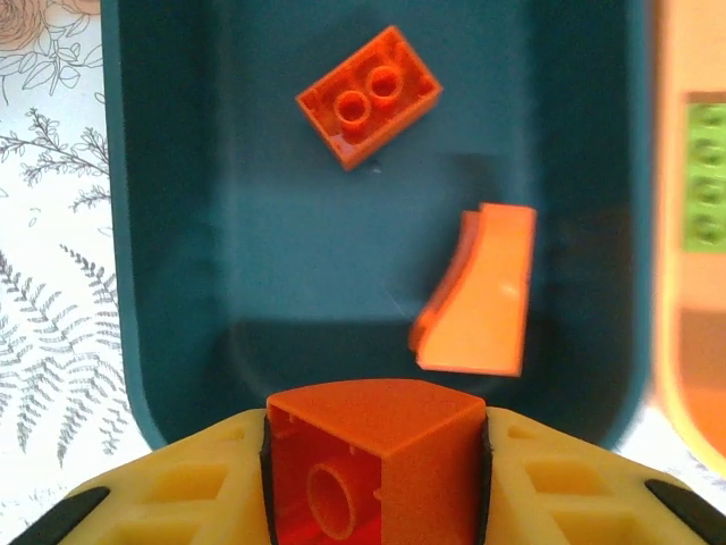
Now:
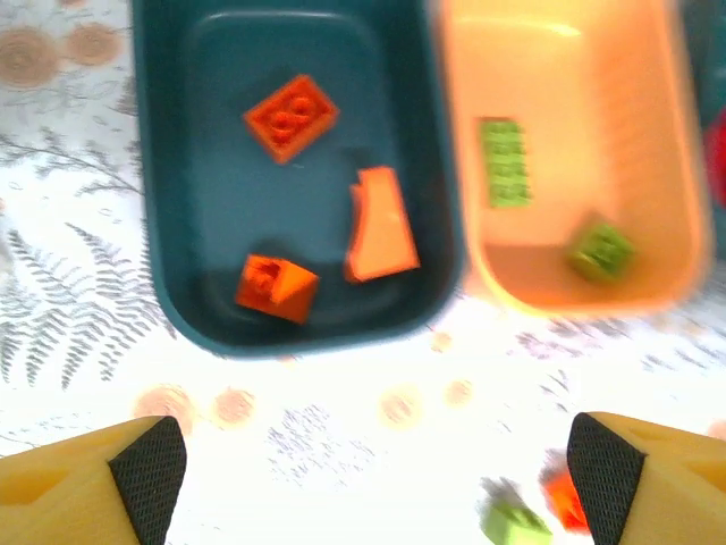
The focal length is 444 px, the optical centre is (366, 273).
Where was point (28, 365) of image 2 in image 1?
[20, 425]
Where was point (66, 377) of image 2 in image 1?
[62, 445]
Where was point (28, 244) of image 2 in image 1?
[17, 271]
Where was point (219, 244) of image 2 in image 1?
[254, 286]
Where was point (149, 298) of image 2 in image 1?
hidden
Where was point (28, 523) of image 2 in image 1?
on the gripper
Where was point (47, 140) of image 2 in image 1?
[35, 127]
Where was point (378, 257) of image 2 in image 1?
[484, 342]
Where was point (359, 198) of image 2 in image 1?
[462, 230]
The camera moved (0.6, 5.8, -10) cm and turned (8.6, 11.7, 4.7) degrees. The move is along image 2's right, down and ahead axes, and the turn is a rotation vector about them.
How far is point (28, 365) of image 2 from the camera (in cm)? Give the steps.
Same point in image 1: (20, 425)
Lens distortion: small
Corrected for the turn = (20, 425) rotated by (-8.6, -11.7, -4.7) degrees = (-175, 592)
Disparity in y = 592 − 365 = 227 px
Pixels from centre = 592 − 273 = 319 px
Depth = (focal length × move down − pixels from centre × move ahead) ÷ disparity = (444 × 5.8 − 319 × (-10)) ÷ 227 = (2575.2 − (-3190)) ÷ 227 = 5765.2 ÷ 227 = 25.4 cm
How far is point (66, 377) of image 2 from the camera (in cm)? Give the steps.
Same point in image 1: (62, 445)
Lens distortion: small
Corrected for the turn = (62, 445) rotated by (-8.6, -11.7, -4.7) degrees = (-110, 609)
Disparity in y = 609 − 377 = 232 px
Pixels from centre = 609 − 273 = 336 px
Depth = (focal length × move down − pixels from centre × move ahead) ÷ disparity = (444 × 5.8 − 336 × (-10)) ÷ 232 = (2575.2 − (-3360)) ÷ 232 = 5935.2 ÷ 232 = 25.6 cm
